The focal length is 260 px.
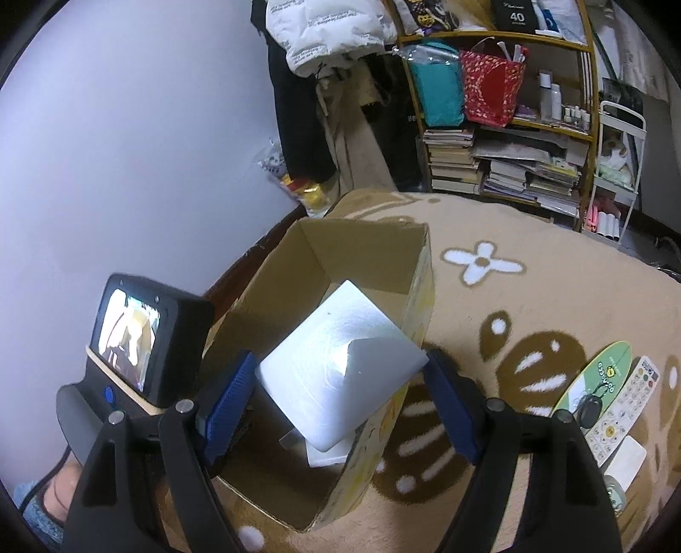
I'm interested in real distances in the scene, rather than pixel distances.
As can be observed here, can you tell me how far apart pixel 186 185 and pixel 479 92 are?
1099 mm

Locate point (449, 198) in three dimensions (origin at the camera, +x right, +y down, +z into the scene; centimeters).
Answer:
(20.1, -15.5, 43.8)

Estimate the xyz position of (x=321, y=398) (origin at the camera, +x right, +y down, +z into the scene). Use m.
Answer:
(-0.008, 0.049, 0.102)

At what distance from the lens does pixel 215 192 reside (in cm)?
95.6

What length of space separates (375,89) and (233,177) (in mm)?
688

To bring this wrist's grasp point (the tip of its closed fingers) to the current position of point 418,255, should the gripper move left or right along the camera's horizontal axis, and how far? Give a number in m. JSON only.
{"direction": "right", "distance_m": 0.073}

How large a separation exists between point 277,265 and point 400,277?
0.434 ft

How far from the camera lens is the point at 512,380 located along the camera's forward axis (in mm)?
201

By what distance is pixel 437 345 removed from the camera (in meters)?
0.256

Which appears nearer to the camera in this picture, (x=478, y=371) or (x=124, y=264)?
(x=478, y=371)

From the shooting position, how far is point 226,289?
3.748ft

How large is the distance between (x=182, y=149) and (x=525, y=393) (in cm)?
116.0

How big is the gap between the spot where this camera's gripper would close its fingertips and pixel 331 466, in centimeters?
15.1

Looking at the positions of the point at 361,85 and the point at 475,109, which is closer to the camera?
the point at 475,109

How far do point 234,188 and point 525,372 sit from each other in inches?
44.99

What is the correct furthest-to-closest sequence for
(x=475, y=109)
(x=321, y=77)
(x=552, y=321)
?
1. (x=321, y=77)
2. (x=475, y=109)
3. (x=552, y=321)

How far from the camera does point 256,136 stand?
976mm

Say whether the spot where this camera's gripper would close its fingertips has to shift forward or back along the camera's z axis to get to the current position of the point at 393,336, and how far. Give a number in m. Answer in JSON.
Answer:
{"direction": "back", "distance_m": 0.023}

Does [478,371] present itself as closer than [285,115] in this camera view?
Yes

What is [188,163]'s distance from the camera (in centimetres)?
82.5

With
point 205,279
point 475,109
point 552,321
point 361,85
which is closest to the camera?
point 552,321

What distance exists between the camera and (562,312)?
0.219 meters

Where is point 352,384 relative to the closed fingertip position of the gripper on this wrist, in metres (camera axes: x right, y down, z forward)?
(0.004, 0.006, -0.027)

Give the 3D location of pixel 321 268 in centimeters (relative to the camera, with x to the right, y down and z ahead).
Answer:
(-2.3, -1.7, 32.7)

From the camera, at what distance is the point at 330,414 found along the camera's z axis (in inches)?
3.89

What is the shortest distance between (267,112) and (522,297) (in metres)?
1.173

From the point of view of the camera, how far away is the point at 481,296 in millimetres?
272
